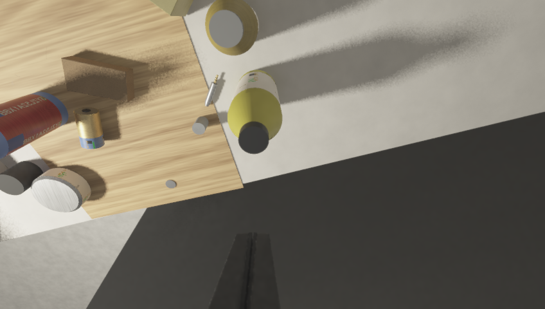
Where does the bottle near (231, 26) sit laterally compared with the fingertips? 27mm left
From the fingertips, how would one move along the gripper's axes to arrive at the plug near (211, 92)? 89mm left, 2mm up, 298mm forward
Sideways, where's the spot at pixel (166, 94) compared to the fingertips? 165mm left
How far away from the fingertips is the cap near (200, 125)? 303mm
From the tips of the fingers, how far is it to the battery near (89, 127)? 395mm
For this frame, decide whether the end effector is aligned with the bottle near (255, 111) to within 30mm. yes
